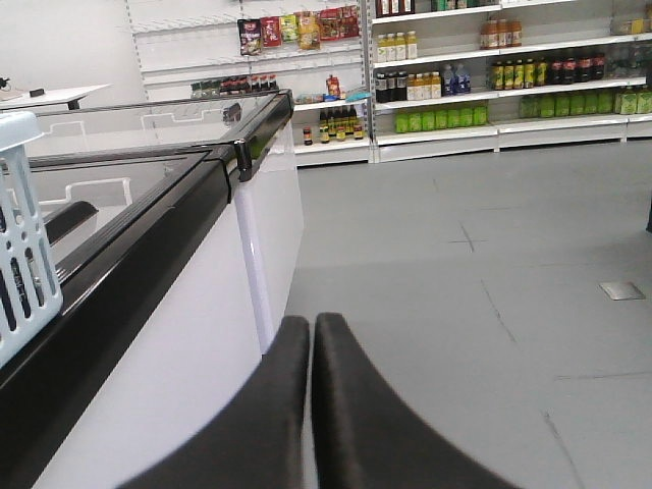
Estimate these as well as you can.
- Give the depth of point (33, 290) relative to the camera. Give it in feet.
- 1.2 feet
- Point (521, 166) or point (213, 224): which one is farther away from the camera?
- Point (521, 166)
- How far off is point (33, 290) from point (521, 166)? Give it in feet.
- 11.6 feet
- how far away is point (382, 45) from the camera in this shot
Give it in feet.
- 12.3 feet
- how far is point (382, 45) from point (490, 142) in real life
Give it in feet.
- 3.6 feet
